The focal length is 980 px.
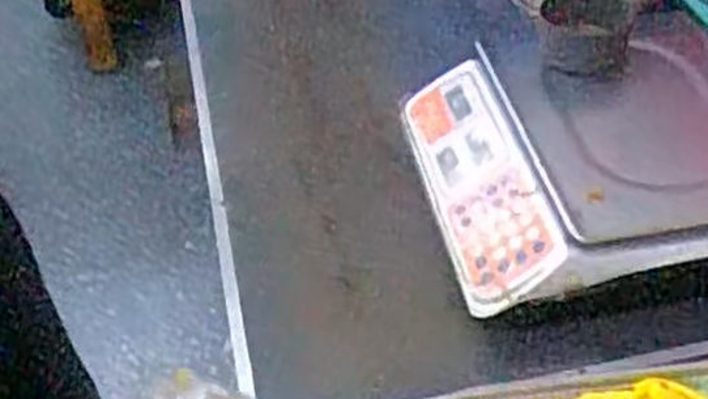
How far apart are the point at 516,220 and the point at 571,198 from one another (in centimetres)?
6.4

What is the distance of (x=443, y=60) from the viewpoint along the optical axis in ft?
4.105

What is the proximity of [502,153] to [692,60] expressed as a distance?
0.215m

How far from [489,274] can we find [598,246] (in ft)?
0.305

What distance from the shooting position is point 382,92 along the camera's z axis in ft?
4.346

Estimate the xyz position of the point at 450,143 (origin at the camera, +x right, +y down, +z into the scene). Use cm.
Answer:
(9.4, -5.5, 95.7)

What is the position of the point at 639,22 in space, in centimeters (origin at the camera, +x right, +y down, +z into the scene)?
(29.1, -18.0, 100.3)

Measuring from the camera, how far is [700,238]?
793 millimetres

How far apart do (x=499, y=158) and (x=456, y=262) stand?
0.117 meters

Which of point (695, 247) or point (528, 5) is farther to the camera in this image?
point (528, 5)

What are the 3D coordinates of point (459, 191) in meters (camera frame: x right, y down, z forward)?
(0.101, -0.008, 0.943)

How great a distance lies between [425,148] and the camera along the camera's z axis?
982mm

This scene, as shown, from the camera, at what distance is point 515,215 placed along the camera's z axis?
877 millimetres

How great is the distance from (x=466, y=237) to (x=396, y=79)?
486 millimetres

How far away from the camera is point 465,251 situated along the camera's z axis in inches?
33.66

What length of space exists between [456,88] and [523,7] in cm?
19.5

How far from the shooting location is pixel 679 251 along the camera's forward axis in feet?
2.622

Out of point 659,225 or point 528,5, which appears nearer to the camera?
point 659,225

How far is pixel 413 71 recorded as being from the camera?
4.221ft

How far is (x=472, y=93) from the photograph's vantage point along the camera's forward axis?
973 millimetres
